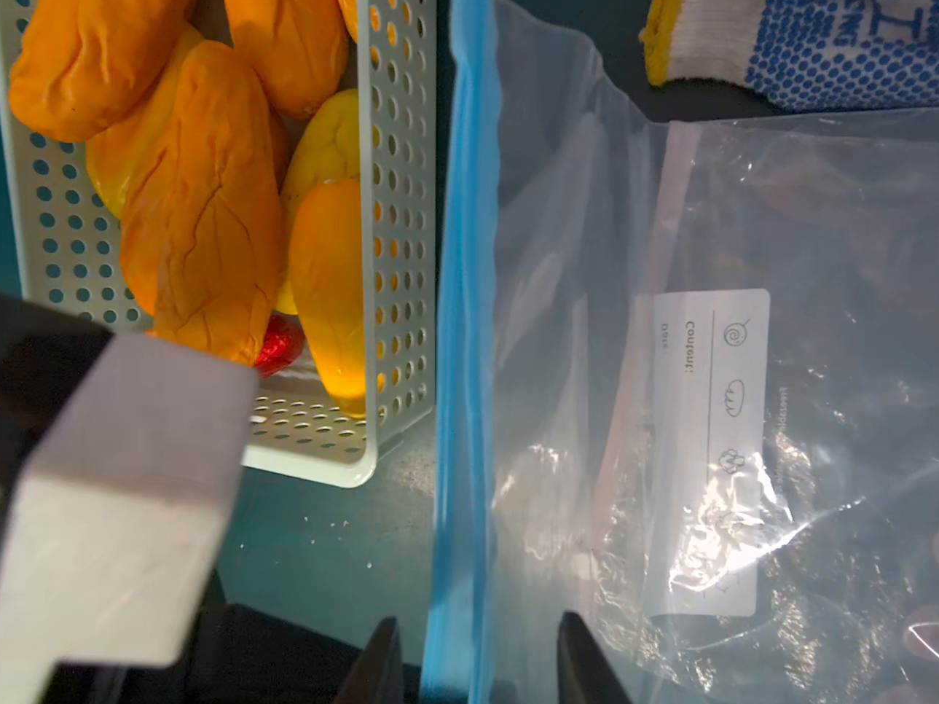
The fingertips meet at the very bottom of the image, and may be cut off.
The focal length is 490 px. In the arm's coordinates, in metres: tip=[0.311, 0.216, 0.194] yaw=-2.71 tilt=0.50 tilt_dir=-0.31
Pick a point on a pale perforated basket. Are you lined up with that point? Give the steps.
Pale perforated basket: at (404, 190)
Where the gripper would land: (598, 432)
Offset right in the picture ≈ -0.089 m
Offset up in the picture ≈ 0.112 m
Picture right, in the arm's axes = (cos(yaw), sin(yaw)) = (cos(-2.71), sin(-2.71)) = (-0.908, -0.418)
Picture up, in the arm's axes = (-sin(yaw), cos(yaw)) = (0.418, -0.908)
Move = offset right × picture right + offset up × picture up = -0.089 × (-0.908, -0.418) + 0.112 × (0.418, -0.908) = (0.128, -0.064) m
Target = tip + move = (0.311, 0.216) + (0.128, -0.064) = (0.439, 0.152) m
Length of the move = √(0.128² + (-0.064)²) = 0.143 m
Lined up (within 0.02 m)? 0.143 ≥ 0.02, so no
